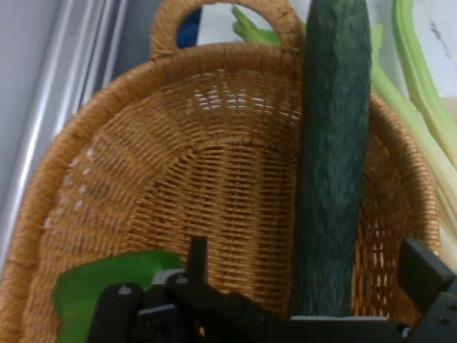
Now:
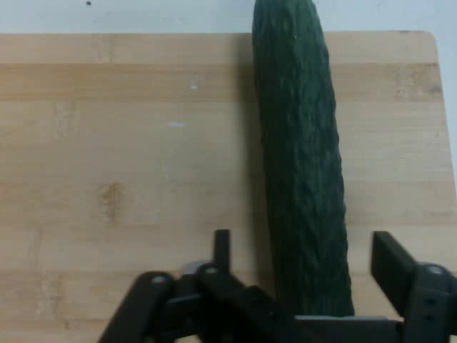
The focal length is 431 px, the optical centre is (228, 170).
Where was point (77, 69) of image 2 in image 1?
out of view
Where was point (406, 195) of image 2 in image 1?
out of view
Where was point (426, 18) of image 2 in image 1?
out of view
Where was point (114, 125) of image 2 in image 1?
out of view
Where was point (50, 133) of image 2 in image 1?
out of view
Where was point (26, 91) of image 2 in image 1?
out of view
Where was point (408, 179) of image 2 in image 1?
out of view
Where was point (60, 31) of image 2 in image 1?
out of view
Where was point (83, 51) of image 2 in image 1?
out of view
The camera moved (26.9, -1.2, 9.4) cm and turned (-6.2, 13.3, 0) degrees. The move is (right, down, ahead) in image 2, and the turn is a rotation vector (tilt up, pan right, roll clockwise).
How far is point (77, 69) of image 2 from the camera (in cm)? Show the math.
Match in image 1: out of view, so can't triangulate
Depth by eye ≈ 26.0 cm
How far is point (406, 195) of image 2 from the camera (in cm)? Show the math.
Match in image 1: out of view, so can't triangulate
Depth by eye ≈ 24.3 cm
